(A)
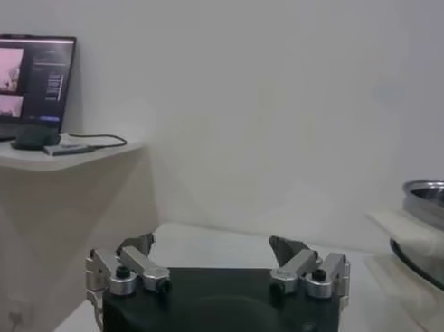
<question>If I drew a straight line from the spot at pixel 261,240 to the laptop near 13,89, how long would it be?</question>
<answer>Around 74.3cm.</answer>
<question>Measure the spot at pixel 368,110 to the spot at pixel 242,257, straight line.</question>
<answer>That's roughly 41.0cm.</answer>
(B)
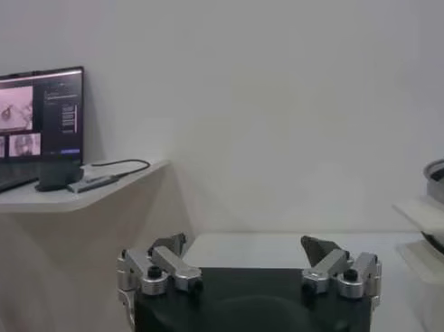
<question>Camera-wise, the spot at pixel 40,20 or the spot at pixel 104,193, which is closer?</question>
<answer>Closer: the spot at pixel 104,193</answer>
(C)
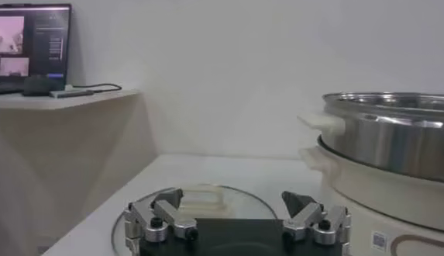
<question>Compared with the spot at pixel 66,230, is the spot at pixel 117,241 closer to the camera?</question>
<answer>yep</answer>
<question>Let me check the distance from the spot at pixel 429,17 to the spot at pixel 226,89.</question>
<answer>Just about 54.4cm.</answer>
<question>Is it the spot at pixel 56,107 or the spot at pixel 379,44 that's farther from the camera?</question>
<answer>It's the spot at pixel 379,44.</answer>
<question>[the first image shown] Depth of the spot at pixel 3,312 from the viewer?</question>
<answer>92.5cm from the camera.</answer>
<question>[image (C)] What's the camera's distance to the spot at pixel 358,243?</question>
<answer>Roughly 33.2cm from the viewpoint.</answer>
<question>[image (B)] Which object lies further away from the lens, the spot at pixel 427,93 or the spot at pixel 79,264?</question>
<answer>The spot at pixel 79,264 is the more distant one.</answer>
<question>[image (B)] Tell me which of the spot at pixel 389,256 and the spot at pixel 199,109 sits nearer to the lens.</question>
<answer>The spot at pixel 389,256 is closer to the camera.</answer>
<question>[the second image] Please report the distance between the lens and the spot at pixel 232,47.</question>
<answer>68.3cm or so.</answer>
